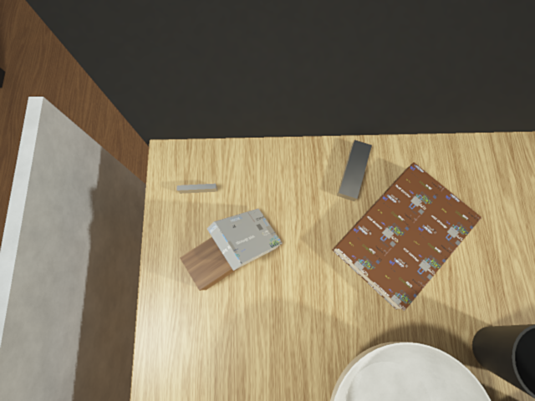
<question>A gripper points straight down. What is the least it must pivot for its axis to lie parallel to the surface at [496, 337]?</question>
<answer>about 8°</answer>
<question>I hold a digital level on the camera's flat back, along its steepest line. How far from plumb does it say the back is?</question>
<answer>about 75°</answer>
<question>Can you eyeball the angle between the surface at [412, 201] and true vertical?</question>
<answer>about 90°</answer>
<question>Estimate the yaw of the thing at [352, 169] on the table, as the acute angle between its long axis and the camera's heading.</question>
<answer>about 19°</answer>
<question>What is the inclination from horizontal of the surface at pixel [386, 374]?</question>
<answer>about 0°</answer>
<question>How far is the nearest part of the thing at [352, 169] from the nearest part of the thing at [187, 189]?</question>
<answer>about 19.1 cm</answer>
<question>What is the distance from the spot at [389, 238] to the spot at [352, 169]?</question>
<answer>about 12.1 cm</answer>
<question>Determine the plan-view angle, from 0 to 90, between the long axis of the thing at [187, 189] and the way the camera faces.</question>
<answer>about 88°</answer>
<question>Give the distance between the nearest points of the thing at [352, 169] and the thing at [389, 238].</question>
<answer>about 2.4 cm</answer>
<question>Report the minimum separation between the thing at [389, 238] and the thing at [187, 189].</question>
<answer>about 20.1 cm</answer>
